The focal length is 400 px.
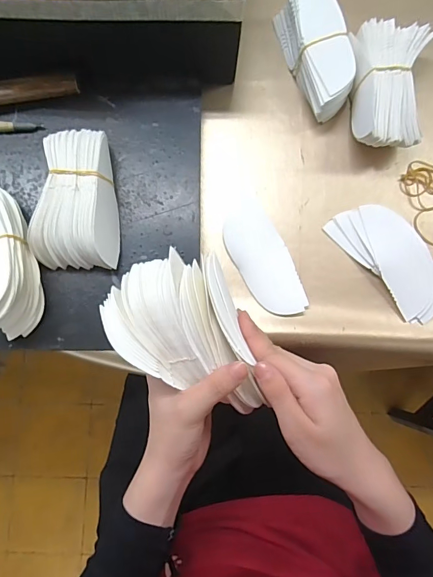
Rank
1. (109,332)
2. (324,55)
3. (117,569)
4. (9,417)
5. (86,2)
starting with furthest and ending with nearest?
1. (9,417)
2. (324,55)
3. (86,2)
4. (117,569)
5. (109,332)

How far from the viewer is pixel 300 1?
0.428 m

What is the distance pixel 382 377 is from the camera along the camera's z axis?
1.114m

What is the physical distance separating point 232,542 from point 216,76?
501mm

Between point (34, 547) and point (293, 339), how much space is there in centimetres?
105.0

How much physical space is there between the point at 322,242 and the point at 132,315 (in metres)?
0.246

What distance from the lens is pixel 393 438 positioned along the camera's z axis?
109.4 cm

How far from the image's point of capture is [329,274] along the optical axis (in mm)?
440

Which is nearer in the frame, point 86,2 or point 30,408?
point 86,2

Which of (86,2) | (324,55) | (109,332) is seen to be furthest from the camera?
(324,55)

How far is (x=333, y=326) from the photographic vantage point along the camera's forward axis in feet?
1.394

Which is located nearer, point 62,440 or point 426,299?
point 426,299

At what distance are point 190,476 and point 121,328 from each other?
141mm

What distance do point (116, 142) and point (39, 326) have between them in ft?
0.682

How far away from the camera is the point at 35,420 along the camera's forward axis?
105.9 centimetres

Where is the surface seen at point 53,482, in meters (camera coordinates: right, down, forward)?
(-0.441, 0.528, 1.058)

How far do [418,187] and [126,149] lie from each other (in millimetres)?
324

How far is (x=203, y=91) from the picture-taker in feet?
1.512

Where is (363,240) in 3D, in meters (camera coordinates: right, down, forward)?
(0.159, -0.051, 0.434)

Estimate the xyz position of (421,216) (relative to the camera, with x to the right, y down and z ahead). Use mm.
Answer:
(228, -79, 447)

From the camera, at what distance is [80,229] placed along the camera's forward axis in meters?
0.371

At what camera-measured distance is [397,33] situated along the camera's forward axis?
43.5 centimetres

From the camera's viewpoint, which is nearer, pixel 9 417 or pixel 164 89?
pixel 164 89
